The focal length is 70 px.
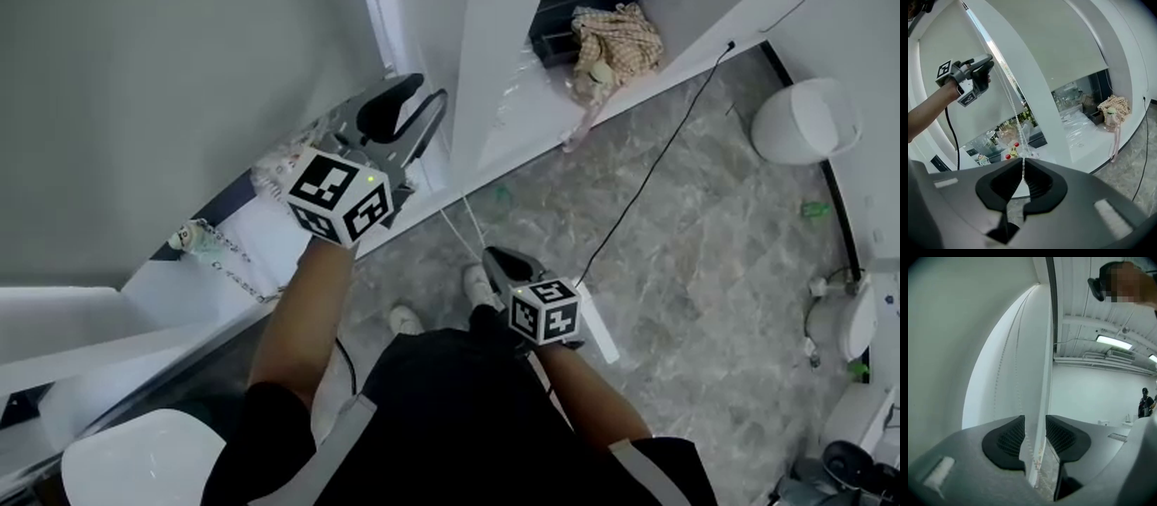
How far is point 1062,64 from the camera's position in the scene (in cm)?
38.0

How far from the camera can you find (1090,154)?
42.2 centimetres

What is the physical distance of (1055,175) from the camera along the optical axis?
0.210 feet

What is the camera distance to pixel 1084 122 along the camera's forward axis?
0.601 meters

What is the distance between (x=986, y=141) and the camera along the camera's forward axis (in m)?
0.834

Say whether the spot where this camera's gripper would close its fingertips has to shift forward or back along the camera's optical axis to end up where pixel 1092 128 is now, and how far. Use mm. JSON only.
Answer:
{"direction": "forward", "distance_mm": 433}

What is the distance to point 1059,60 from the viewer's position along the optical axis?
37.0cm

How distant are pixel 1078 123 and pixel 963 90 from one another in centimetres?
77.0

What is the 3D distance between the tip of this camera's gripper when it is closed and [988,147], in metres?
0.961

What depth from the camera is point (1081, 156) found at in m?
0.443

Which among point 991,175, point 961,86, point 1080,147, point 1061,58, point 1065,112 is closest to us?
point 991,175

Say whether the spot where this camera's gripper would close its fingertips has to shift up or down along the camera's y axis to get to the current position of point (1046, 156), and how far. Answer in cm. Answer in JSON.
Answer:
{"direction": "down", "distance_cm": 21.9}

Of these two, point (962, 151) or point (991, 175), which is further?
point (962, 151)

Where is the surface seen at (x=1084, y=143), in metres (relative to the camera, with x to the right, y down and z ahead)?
(0.391, 0.144, 0.495)

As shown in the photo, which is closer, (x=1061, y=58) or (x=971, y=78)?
(x=971, y=78)

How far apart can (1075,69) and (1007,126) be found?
677 millimetres

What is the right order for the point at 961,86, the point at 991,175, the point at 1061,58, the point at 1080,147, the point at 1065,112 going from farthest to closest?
the point at 1065,112 → the point at 1080,147 → the point at 1061,58 → the point at 961,86 → the point at 991,175

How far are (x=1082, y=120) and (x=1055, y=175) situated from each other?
0.714 metres

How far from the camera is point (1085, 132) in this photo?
54.6 centimetres

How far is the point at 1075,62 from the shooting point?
375mm

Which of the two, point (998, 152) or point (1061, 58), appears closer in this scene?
point (1061, 58)

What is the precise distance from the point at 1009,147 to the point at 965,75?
0.626m

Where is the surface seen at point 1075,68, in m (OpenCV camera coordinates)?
(0.297, -0.367, 0.391)

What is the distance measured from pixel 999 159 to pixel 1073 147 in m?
0.746

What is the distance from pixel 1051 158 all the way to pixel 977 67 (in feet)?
2.260

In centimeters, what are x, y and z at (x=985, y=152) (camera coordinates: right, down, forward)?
(-66.0, 40.8, 87.7)

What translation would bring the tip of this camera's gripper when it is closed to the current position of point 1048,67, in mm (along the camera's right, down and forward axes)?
(125, -396, 278)
